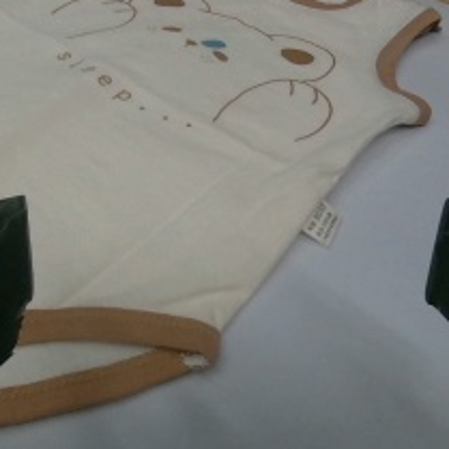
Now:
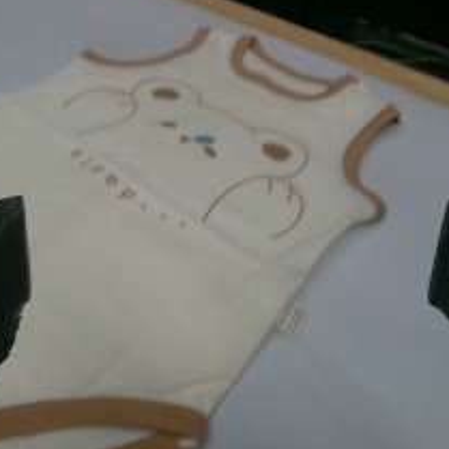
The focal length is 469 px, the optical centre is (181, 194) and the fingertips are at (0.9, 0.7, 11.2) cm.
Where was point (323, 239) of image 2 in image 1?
[358, 139]
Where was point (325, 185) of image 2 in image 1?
[357, 88]
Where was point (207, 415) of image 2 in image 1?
[220, 330]
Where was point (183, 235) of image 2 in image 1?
[189, 136]
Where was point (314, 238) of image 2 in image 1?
[346, 139]
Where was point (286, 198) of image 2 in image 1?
[311, 101]
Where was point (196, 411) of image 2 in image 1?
[206, 325]
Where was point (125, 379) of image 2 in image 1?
[117, 287]
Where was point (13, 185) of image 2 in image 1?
out of view
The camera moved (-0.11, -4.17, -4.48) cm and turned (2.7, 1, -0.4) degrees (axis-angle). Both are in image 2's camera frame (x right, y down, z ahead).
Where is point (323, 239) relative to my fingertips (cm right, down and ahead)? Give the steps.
In image 1: (358, 139)
Lens distortion: small
Corrected for the turn = (358, 139) rotated by (-2.7, -1, 0.4) degrees = (348, 163)
Disparity in y = 163 - 239 = -76 px
Pixels from centre = 163 - 194 = -31 px
Depth = (focal length * move down - pixels from centre * move ahead) / disparity = (469 * (-4.17) - (-31) * (-4.48)) / (-76) = (-1955.73 - 138.88) / (-76) = -2094.61 / (-76) = 27.6 cm
Right of the camera = (x - centre x) * depth / focal length = (323 - 181) * 27.6 / 469 = 8.4 cm
Down from the camera = (y - centre y) * depth / focal length = (239 - 194) * 27.6 / 469 = 2.6 cm
Offset = (right, down, depth) - fingertips = (8.4, 2.6, 27.6) - (0.9, 0.7, 11.2) = (7.5, 1.9, 16.4) cm
Between the fingers? no
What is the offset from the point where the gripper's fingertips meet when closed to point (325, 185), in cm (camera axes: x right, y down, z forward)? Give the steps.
In image 1: (357, 88)
Lens distortion: small
Corrected for the turn = (357, 88) rotated by (-2.7, -1, 0.4) degrees = (347, 113)
Disparity in y = 113 - 185 = -72 px
Pixels from centre = 113 - 194 = -81 px
Depth = (focal length * move down - pixels from centre * move ahead) / disparity = (469 * (-4.17) - (-81) * (-4.48)) / (-72) = (-1955.73 - 362.88) / (-72) = -2318.61 / (-72) = 32.2 cm
Right of the camera = (x - centre x) * depth / focal length = (325 - 181) * 32.2 / 469 = 9.9 cm
Down from the camera = (y - centre y) * depth / focal length = (185 - 194) * 32.2 / 469 = -0.6 cm
Offset = (right, down, depth) - fingertips = (9.9, -0.6, 32.2) - (0.9, 0.7, 11.2) = (9.0, -1.3, 21.0) cm
Between the fingers? no
